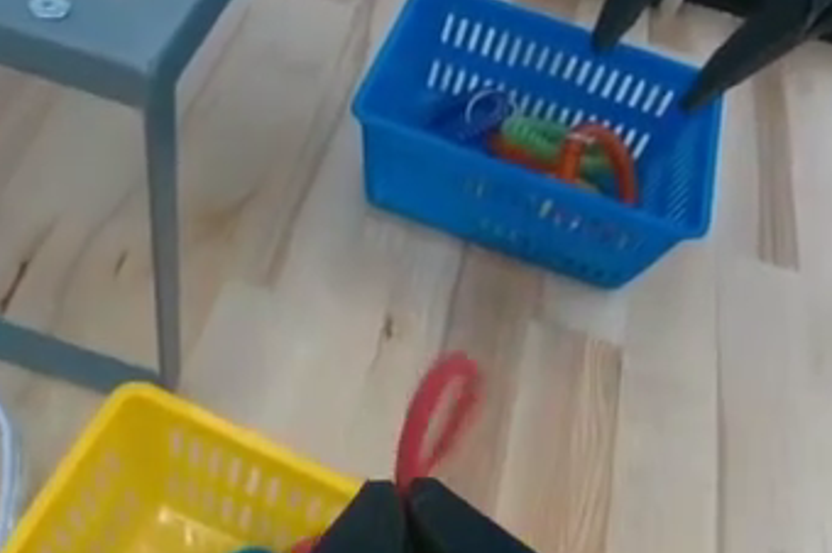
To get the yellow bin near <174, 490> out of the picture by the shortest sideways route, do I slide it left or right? Left
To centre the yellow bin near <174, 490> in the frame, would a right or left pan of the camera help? Left
